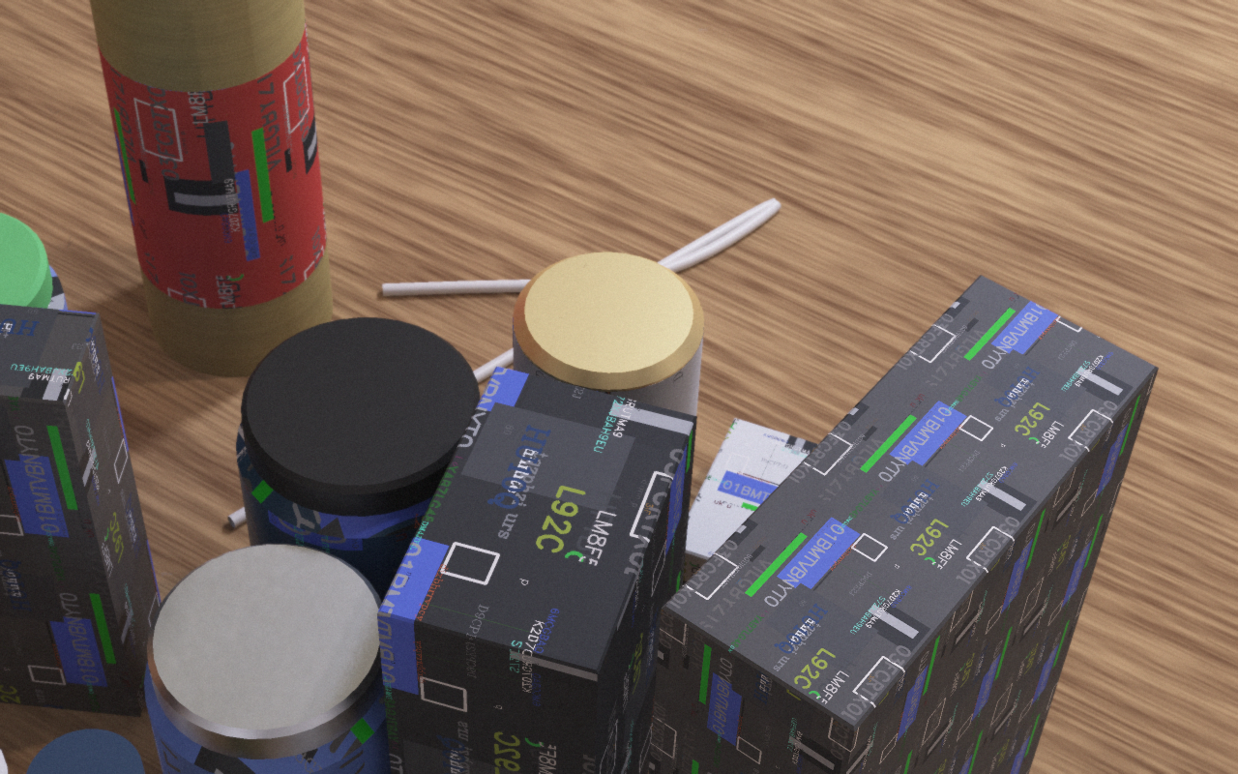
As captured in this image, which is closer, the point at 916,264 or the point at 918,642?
the point at 918,642

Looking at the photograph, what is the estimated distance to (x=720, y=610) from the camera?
524 mm

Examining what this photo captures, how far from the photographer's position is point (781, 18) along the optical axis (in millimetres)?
1038

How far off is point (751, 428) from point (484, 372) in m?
0.118

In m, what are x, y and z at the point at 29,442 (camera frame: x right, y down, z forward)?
(-0.180, 0.017, 0.648)

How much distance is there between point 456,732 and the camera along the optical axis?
2.065 feet

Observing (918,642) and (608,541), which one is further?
(608,541)

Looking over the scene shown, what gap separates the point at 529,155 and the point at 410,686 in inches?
15.62

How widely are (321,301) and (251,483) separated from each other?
0.632ft

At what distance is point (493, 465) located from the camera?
634 mm

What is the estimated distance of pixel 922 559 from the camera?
1.761 feet

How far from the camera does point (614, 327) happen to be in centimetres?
72.4

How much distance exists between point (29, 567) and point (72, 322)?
9.2cm

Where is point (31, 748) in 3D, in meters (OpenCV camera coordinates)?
(-0.206, 0.127, 0.746)

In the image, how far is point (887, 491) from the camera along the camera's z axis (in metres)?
0.552

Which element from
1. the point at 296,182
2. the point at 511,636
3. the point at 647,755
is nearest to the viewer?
the point at 511,636

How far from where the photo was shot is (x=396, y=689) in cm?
62.2

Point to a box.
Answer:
[539,586]
